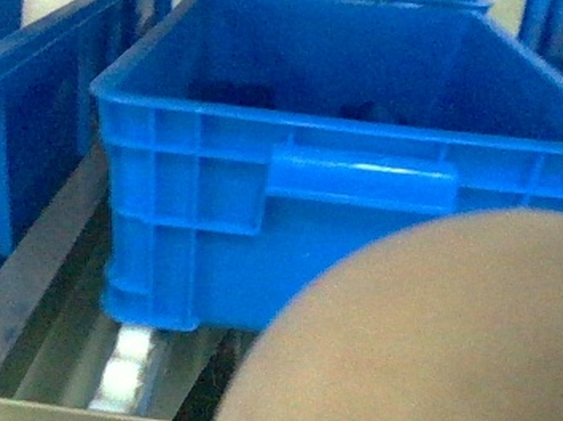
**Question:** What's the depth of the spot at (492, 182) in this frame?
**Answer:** About 37.5 cm.

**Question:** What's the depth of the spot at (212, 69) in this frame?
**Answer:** About 78.0 cm.

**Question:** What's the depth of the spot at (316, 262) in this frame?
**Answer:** About 41.4 cm.

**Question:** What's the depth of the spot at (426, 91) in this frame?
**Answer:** About 77.3 cm.

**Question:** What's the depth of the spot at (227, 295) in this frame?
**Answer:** About 43.1 cm.

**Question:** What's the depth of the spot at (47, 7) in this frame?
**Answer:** About 64.8 cm.

